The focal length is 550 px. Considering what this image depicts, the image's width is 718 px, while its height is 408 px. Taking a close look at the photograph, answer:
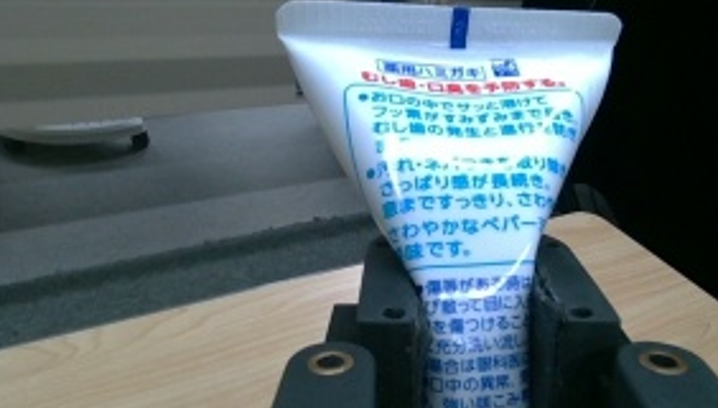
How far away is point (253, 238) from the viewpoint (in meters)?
1.432

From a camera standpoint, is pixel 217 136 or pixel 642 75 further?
pixel 217 136

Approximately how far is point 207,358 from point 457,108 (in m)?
0.322

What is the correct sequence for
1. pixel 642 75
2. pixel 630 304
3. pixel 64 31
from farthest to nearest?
pixel 64 31 → pixel 642 75 → pixel 630 304

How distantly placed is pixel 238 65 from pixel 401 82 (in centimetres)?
126.6

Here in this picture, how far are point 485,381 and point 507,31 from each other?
0.206 feet

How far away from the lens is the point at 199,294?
1243mm

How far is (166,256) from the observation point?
1.345 metres

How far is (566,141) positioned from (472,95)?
0.059 ft

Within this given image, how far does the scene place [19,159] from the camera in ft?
5.423

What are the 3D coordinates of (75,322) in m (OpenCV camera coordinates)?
(-0.574, 0.242, 1.149)

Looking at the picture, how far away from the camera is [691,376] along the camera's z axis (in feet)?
0.206

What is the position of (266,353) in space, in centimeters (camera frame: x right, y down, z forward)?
(-6.3, 10.2, 37.6)

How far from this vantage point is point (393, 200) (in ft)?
0.297

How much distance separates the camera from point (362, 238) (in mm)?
1473

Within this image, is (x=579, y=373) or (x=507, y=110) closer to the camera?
(x=579, y=373)

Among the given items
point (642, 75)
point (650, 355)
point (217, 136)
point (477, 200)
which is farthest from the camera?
point (217, 136)

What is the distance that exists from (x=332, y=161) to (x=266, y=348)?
1.451 meters

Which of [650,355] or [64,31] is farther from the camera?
[64,31]

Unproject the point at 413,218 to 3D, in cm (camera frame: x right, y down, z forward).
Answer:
(0.9, 0.2, 8.9)

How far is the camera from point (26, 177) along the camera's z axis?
62.21 inches

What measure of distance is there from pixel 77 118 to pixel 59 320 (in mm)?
418

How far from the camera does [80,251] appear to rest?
133.7cm
